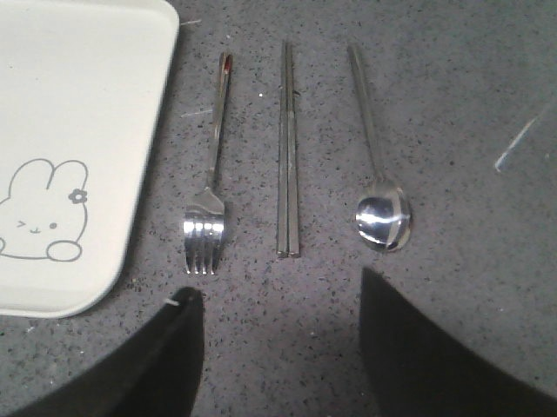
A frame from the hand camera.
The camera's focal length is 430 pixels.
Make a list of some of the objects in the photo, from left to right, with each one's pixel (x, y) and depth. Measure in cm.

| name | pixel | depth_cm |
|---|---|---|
| white plastic tray | [83, 82] | 32.3 |
| metal fork | [204, 220] | 26.8 |
| metal chopstick | [293, 237] | 27.0 |
| metal spoon | [383, 214] | 28.4 |

